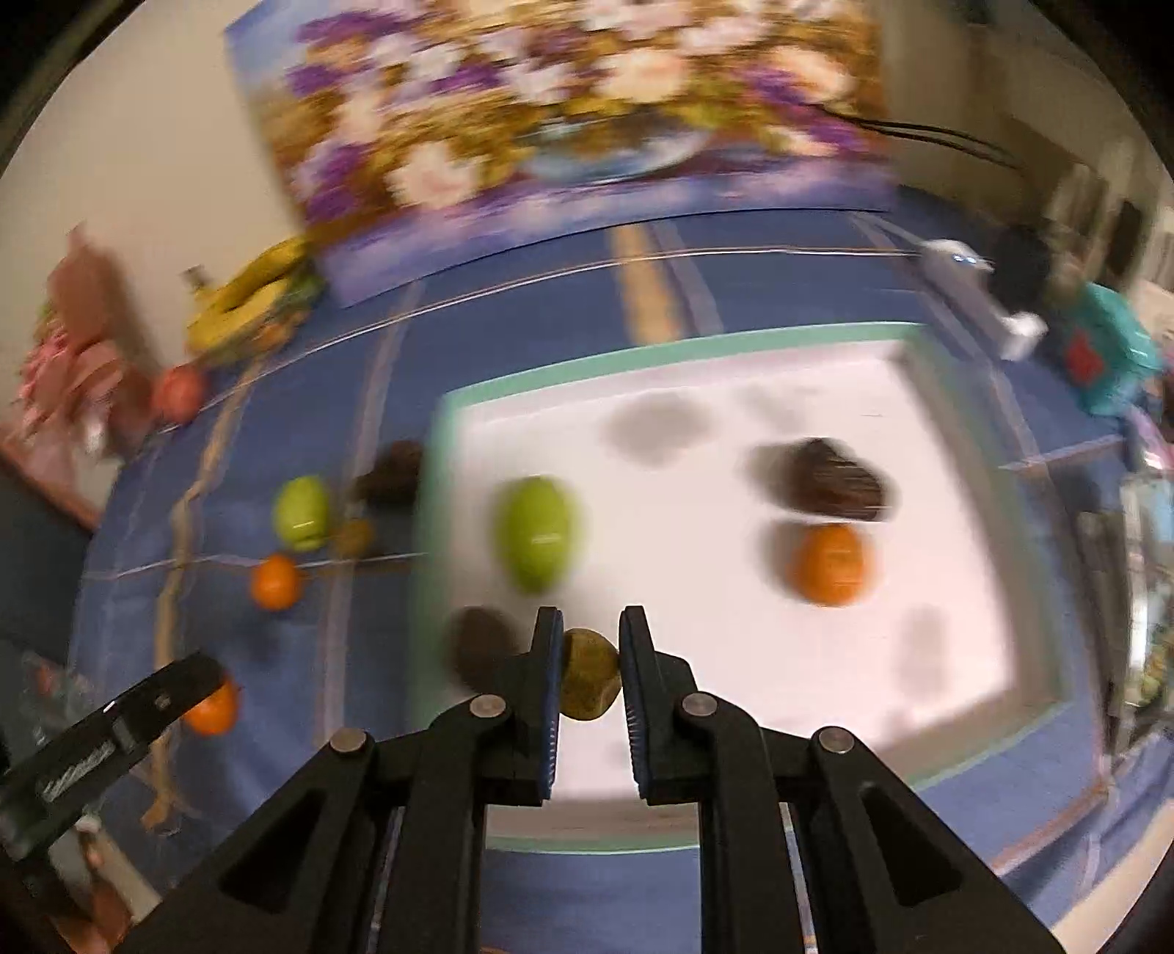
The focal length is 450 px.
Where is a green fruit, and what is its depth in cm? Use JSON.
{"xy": [538, 533], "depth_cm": 18.8}
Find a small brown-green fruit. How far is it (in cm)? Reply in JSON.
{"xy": [588, 674], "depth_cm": 11.2}
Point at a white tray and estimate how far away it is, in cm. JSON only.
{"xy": [811, 680], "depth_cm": 16.3}
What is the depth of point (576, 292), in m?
0.30
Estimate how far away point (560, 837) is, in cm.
14.3
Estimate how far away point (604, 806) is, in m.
0.16
